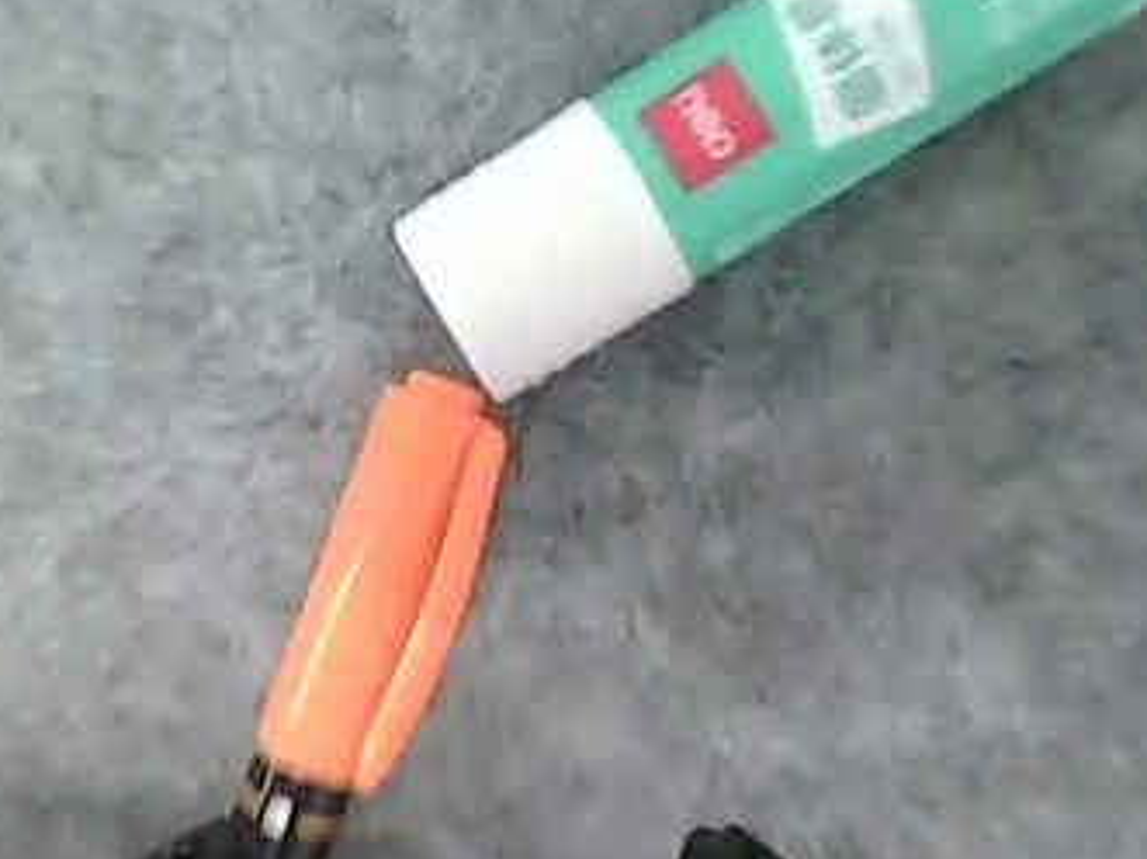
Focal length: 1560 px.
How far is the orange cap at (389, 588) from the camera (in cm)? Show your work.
Actual size ≈ 4.2 cm
Endpoints: (318, 783), (464, 386)
Size in the image = √((464 - 318)² + (783 - 386)²) = 423 px
Distance from the camera = focal length · actual size / size in the image = 1560 · 4.2 / 423 = 15.5 cm
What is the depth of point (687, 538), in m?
0.160
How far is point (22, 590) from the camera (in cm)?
17.0
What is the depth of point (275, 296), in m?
0.163
